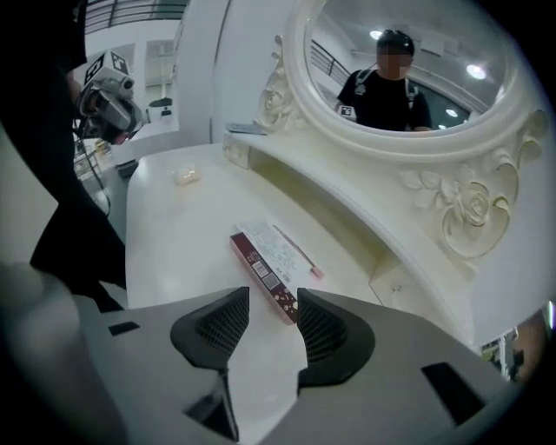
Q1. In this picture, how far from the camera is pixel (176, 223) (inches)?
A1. Approximately 7 inches.

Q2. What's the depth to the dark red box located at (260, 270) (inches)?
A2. The camera is 6 inches from the dark red box located at (260, 270).

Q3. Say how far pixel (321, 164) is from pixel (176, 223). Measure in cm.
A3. It's about 30 centimeters.

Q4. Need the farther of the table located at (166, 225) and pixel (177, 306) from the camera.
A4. It's the table located at (166, 225).

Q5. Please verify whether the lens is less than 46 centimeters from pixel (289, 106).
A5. yes

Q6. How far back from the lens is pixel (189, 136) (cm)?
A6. 76 centimeters, roughly.

